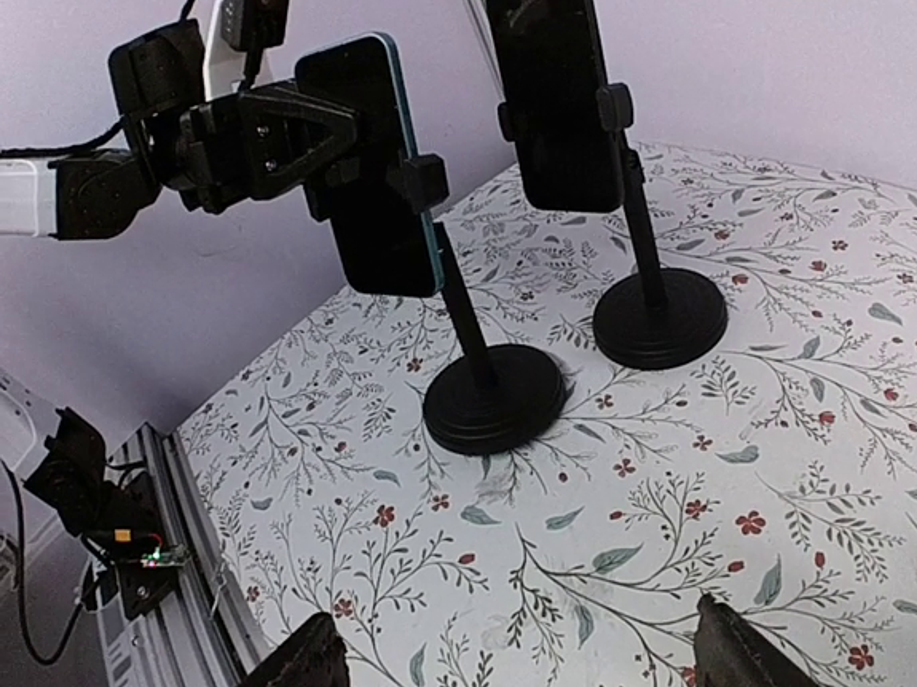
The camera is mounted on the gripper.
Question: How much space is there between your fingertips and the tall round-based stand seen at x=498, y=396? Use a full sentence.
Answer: The tall round-based stand seen at x=498, y=396 sits 318 mm from the gripper's fingertips.

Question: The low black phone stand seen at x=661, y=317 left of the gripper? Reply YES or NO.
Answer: NO

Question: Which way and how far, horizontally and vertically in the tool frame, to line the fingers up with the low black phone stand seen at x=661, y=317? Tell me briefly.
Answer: You'd move 117 mm right and 58 mm down.

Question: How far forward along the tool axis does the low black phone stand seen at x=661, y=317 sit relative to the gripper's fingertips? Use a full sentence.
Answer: In the pointing direction, the distance still to close between the jaws and the low black phone stand seen at x=661, y=317 is 328 mm.

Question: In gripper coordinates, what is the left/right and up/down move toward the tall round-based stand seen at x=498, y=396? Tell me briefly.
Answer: You'd move 10 mm left and 110 mm down.

